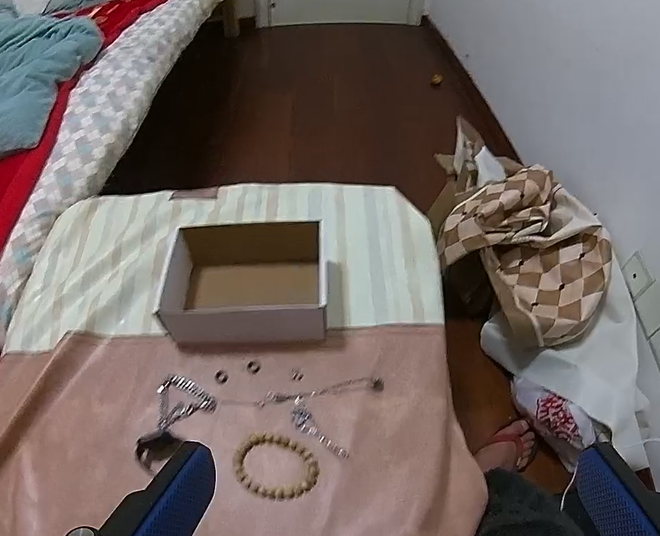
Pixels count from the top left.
Operator: 66 centimetres: is the open cardboard box at (249, 328) farther than that from the camera? Format: JSON
Robot: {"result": false}
Operator: Between the small table at (50, 475) and the spot at (392, 50), how far is it (cm)? Format: JSON
Robot: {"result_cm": 218.9}
Operator: Where along the depth axis is the checked bag at (531, 258), counting from the camera (cm)? Format: JSON
Robot: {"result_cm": 87.1}
Operator: Using depth, how far is the open cardboard box at (249, 328) from the spot at (255, 116) (cm)? Format: JSON
Robot: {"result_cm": 131.1}
